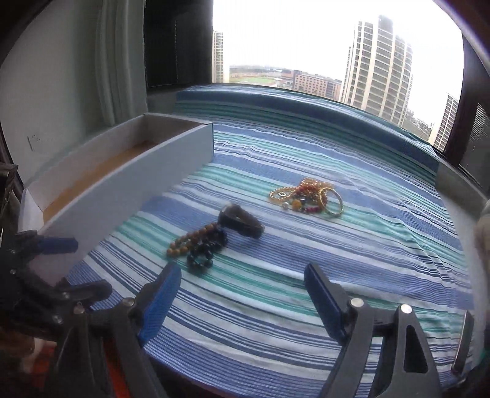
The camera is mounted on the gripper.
Of the white cardboard box near <169, 147> and the black watch near <232, 217>, the shallower in depth is the black watch.
In real life, the black watch near <232, 217> is about 7.1 cm long.
The image puts the striped cloth near <244, 331> at a depth of 19.3 cm.
